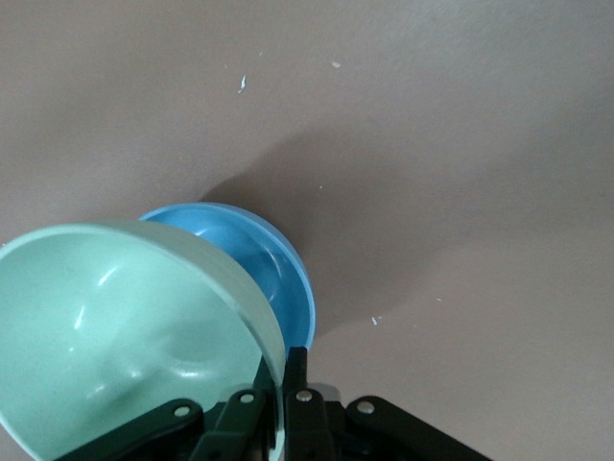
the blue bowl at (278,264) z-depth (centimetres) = 24.7
